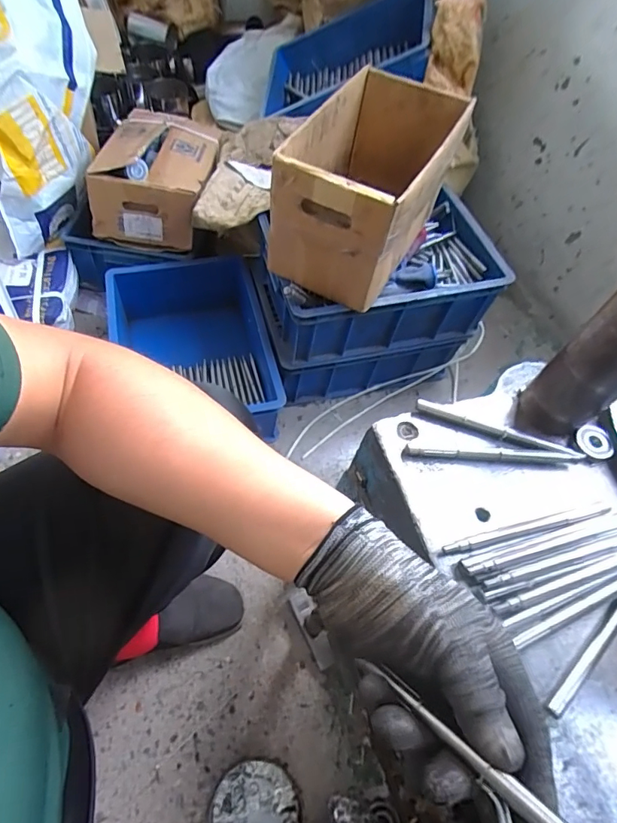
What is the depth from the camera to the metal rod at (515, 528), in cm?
41.8
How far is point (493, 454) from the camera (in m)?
0.449
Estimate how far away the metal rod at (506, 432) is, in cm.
46.6
